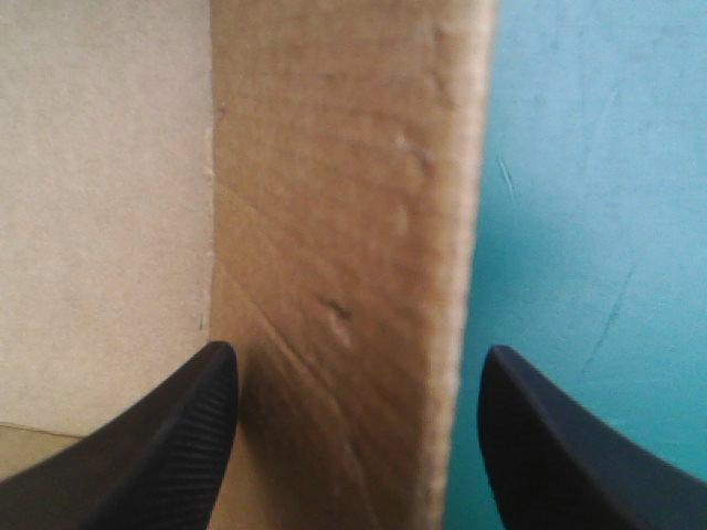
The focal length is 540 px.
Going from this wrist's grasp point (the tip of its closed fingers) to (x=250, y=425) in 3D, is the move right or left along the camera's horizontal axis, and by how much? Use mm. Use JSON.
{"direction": "left", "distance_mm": 26}

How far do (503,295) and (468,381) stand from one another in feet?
0.10

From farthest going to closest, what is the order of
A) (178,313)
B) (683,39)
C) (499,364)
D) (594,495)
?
(178,313) → (683,39) → (499,364) → (594,495)

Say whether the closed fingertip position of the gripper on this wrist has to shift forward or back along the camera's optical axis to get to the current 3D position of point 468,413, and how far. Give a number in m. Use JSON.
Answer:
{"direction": "forward", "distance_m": 0.056}

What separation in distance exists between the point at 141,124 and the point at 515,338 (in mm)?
134

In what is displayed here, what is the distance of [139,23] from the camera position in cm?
16.5

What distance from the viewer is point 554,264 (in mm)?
164

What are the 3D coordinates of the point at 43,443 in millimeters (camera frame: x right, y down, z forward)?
(-110, 73, 196)

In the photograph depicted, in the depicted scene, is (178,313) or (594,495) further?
(178,313)

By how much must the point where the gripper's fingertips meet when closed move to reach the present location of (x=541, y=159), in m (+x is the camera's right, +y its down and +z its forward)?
(0.053, -0.055, 0.036)

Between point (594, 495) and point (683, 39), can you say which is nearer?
point (594, 495)

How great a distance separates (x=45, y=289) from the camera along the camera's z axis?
0.19 metres

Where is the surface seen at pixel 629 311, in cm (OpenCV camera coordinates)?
(8.3, 2.2, 16.4)

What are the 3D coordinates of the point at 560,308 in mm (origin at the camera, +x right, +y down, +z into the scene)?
(63, 21, 167)

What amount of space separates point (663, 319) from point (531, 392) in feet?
0.29

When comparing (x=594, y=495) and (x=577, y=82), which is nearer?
(x=594, y=495)

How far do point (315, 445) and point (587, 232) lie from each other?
0.10 meters

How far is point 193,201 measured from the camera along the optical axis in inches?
6.86

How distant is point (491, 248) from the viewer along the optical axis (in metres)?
0.17

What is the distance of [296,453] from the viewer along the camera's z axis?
0.359 ft

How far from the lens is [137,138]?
0.17m

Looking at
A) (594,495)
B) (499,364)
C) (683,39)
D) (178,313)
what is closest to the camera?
(594,495)

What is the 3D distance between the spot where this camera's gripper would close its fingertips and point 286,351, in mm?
20

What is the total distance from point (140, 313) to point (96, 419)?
4.5cm

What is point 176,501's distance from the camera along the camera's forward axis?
0.09m

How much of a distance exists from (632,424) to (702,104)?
9.7 centimetres

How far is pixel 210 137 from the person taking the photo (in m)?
0.17
